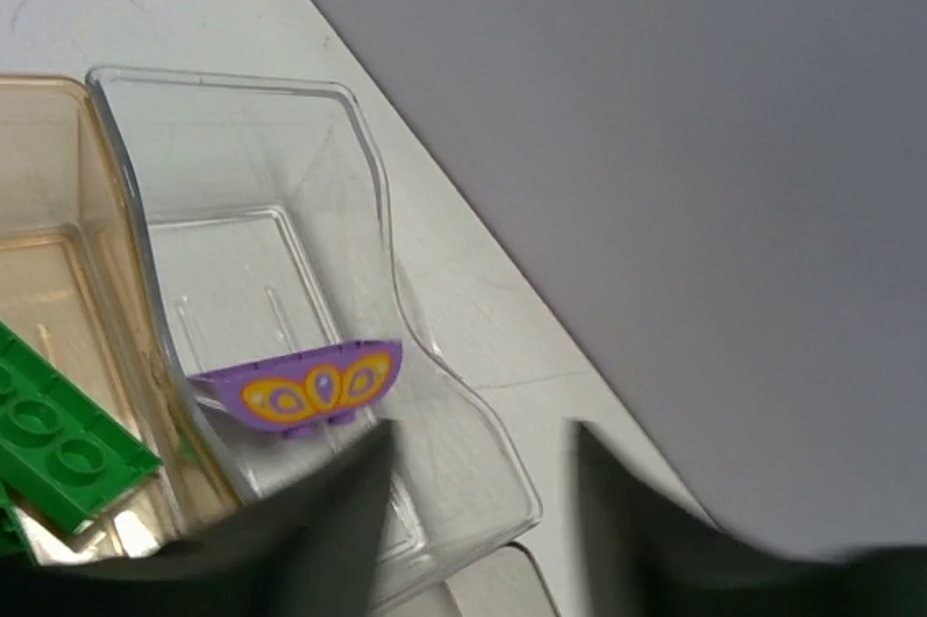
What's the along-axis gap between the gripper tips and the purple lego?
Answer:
44 mm
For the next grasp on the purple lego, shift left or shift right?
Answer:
Left
